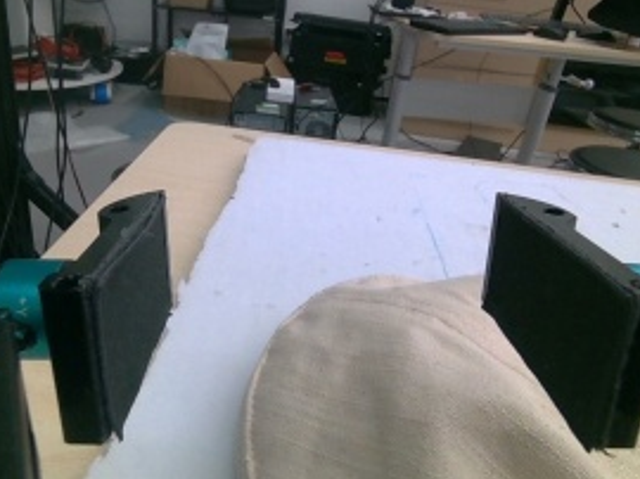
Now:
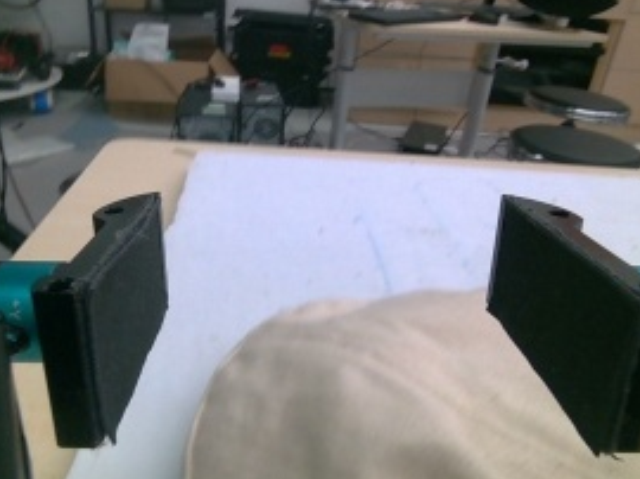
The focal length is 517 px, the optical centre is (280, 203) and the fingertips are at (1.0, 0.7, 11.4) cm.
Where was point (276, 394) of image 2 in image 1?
[341, 350]
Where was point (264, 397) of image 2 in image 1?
[329, 352]
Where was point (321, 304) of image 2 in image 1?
[383, 278]
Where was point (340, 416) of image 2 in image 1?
[410, 373]
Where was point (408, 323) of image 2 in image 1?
[475, 298]
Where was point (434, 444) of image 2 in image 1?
[508, 403]
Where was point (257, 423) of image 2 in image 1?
[321, 375]
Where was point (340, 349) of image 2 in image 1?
[407, 313]
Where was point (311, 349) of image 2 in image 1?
[378, 311]
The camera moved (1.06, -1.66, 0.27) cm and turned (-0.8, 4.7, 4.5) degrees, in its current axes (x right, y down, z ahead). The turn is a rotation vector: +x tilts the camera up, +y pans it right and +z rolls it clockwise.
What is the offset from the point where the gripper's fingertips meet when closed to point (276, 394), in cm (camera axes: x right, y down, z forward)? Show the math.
Match in image 1: (341, 350)
Lens distortion: small
Corrected for the turn = (341, 350) rotated by (0.8, -4.7, -4.5) degrees = (309, 338)
Shift in y = 338 - 394 = -56 px
Pixels from centre = 338 - 203 = 135 px
Depth = (focal length * move down - pixels from centre * move ahead) / shift = (517 * (-1.66) - 135 * 0.27) / (-56) = (-858.22 - 36.45) / (-56) = -894.67 / (-56) = 16.0 cm
Right of the camera = (x - centre x) * depth / focal length = (276 - 280) * 16.0 / 517 = -0.1 cm
Down from the camera = (y - centre y) * depth / focal length = (394 - 203) * 16.0 / 517 = 5.9 cm
From the fingertips = (right, down, depth) - fingertips = (-0.1, 5.9, 16.0) - (1.0, 0.7, 11.4) = (-1.1, 5.2, 4.6) cm
Is that point where the fingertips would close? no
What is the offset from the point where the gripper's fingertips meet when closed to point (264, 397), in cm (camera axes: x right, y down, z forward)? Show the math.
Match in image 1: (329, 352)
Lens distortion: small
Corrected for the turn = (329, 352) rotated by (0.8, -4.7, -4.5) degrees = (298, 341)
Shift in y = 341 - 397 = -56 px
Pixels from centre = 341 - 203 = 138 px
Depth = (focal length * move down - pixels from centre * move ahead) / shift = (517 * (-1.66) - 138 * 0.27) / (-56) = (-858.22 - 37.26) / (-56) = -895.48 / (-56) = 16.0 cm
Right of the camera = (x - centre x) * depth / focal length = (264 - 280) * 16.0 / 517 = -0.5 cm
Down from the camera = (y - centre y) * depth / focal length = (397 - 203) * 16.0 / 517 = 6.0 cm
From the fingertips = (right, down, depth) - fingertips = (-0.5, 6.0, 16.0) - (1.0, 0.7, 11.4) = (-1.5, 5.3, 4.6) cm
Is that point where the fingertips would close? no
